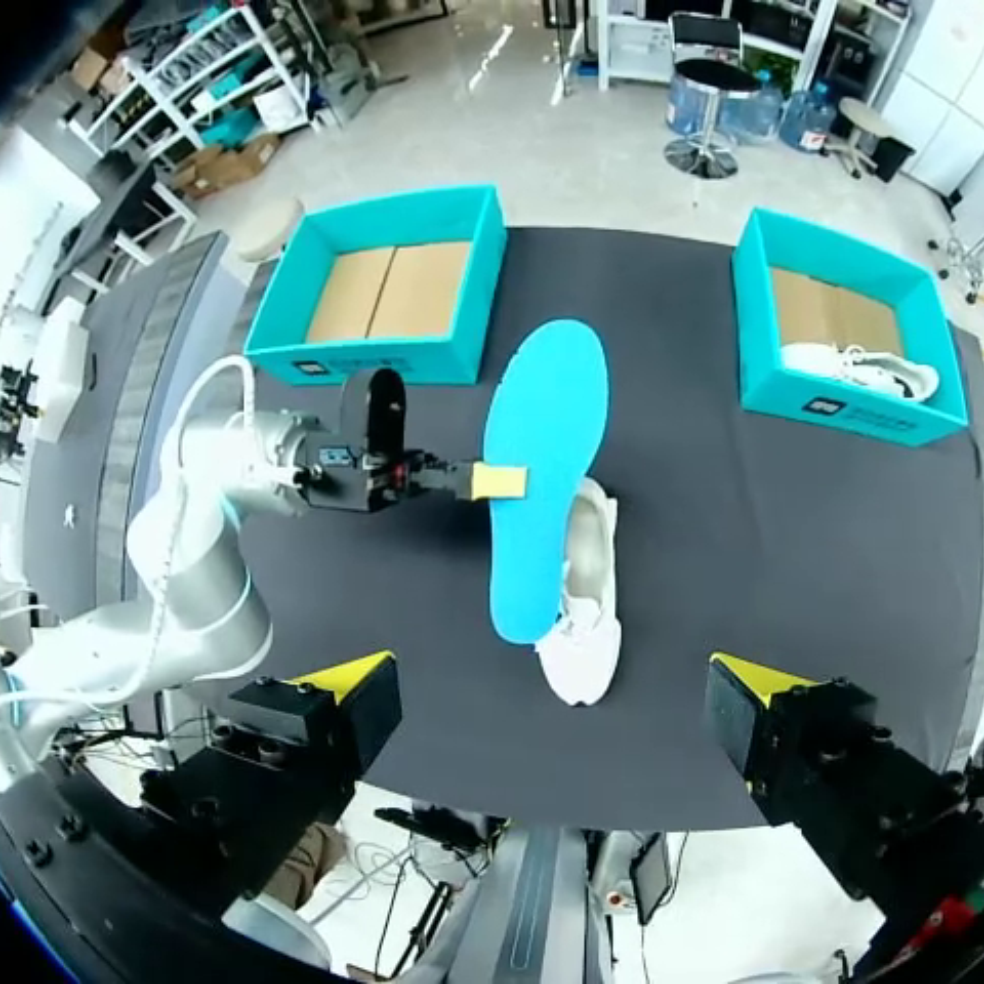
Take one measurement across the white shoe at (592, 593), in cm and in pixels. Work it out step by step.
Real span ≈ 27.0 cm
Endpoints: (564, 700), (616, 502)
Apparent span = √((616 − 564)² + (700 − 502)²) = 205 px
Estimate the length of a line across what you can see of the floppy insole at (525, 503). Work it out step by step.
Real span ≈ 25.1 cm
Endpoints: (495, 625), (571, 321)
Apparent span = √((571 − 495)² + (625 − 321)²) = 313 px
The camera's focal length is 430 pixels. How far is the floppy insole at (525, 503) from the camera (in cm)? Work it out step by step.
Distance from the camera = focal length × real span / apparent span = 430 × 25.1 / 313 = 34.5 cm
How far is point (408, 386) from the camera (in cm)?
63.1
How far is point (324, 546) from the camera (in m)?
0.609
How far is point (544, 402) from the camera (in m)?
0.314
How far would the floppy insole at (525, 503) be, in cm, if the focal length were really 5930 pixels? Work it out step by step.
Distance from the camera = focal length × real span / apparent span = 5930 × 25.1 / 313 = 475.5 cm
